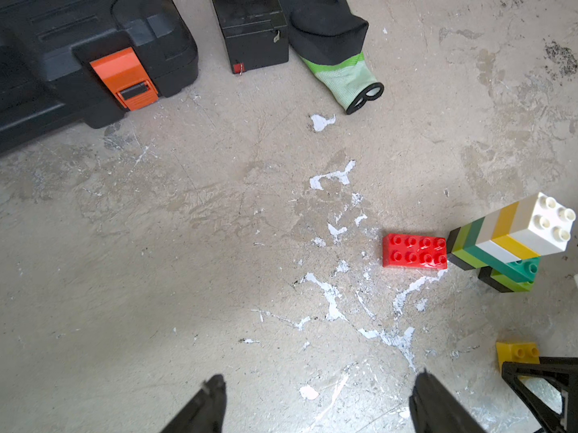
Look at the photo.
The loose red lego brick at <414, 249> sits 283 mm from the camera.
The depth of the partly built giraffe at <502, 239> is 222 mm.
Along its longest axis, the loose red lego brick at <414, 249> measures 68 mm.
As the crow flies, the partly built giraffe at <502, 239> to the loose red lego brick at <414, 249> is 81 mm.
